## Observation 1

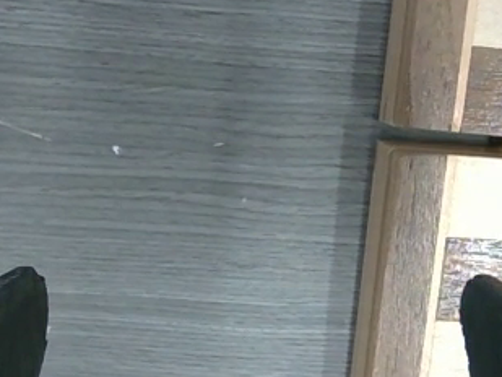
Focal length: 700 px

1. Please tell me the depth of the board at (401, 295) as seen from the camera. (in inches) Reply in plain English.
Estimated at 9 in.
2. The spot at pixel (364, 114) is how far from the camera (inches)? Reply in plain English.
The depth is 10 in.
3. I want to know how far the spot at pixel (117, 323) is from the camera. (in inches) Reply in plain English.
It's 10 in away.
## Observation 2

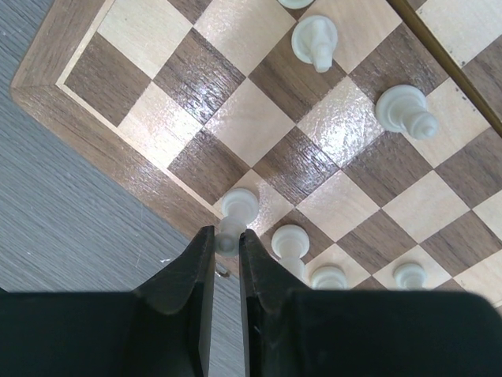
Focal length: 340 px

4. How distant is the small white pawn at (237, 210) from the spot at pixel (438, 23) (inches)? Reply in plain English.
approx 4 in
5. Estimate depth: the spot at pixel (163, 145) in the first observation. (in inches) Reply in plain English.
It's roughly 10 in from the lens.
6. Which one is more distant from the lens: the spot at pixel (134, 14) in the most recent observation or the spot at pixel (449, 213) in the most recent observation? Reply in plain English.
The spot at pixel (449, 213) in the most recent observation is the farther one.
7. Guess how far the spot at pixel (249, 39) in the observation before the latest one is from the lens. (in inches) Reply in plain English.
10 in or so.
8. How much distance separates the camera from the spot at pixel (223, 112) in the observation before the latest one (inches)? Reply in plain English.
It's 10 in away.
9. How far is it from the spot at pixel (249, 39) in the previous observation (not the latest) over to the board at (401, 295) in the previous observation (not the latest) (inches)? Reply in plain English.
They're about 4 in apart.
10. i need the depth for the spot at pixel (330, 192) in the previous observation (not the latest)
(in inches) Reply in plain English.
About 10 in from the camera.
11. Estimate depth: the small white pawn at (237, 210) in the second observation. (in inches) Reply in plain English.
About 7 in from the camera.
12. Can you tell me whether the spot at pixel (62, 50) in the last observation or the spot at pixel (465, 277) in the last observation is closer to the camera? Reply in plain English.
The spot at pixel (62, 50) in the last observation.
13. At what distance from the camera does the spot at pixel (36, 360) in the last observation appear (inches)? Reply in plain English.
1 in from the camera.
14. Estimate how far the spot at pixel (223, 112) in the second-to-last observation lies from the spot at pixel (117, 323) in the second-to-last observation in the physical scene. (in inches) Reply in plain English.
About 3 in, straight-line.
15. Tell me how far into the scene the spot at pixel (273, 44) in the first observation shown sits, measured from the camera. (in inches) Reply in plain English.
I'd say 10 in.
